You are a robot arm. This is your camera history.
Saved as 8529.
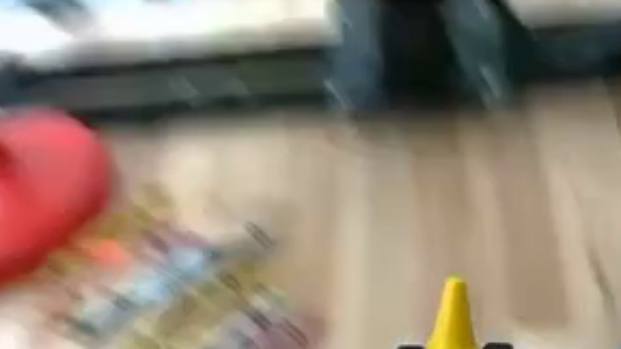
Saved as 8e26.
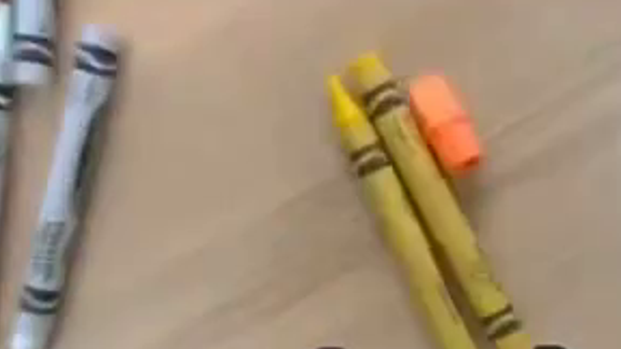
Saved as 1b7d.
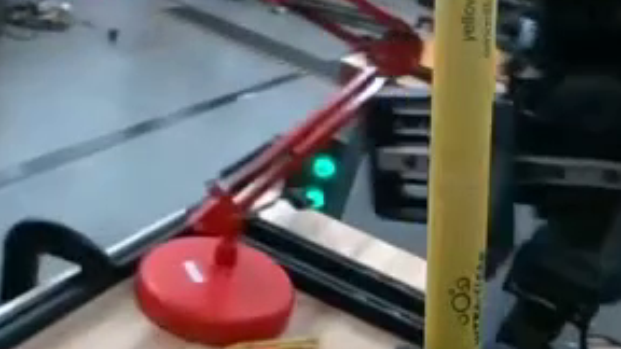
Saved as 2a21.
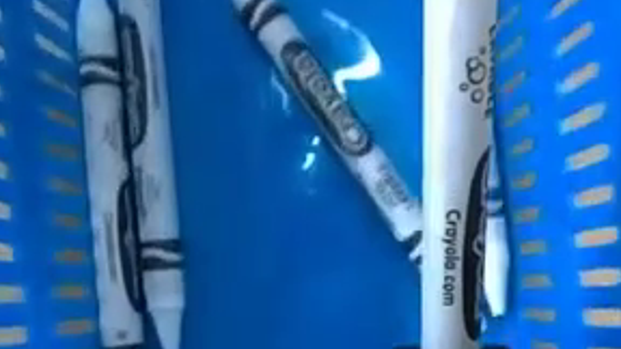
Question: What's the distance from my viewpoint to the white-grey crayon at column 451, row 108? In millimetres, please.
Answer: 86 millimeters

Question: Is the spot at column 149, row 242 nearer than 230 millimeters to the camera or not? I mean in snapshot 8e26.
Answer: yes

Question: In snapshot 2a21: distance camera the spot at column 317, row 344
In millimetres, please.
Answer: 153 millimeters

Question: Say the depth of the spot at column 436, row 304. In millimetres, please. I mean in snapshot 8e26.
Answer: 169 millimeters

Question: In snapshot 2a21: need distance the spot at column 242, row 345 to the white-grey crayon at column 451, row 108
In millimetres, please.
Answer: 87 millimeters

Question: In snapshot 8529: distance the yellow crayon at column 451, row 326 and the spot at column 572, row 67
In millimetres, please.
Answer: 435 millimeters

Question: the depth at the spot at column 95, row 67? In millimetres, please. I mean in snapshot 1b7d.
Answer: 3995 millimeters

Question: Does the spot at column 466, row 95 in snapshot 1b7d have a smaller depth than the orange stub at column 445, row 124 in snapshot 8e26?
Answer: yes

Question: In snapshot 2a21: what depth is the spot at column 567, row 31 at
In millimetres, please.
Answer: 129 millimeters

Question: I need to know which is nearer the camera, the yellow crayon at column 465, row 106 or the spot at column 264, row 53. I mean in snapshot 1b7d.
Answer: the yellow crayon at column 465, row 106

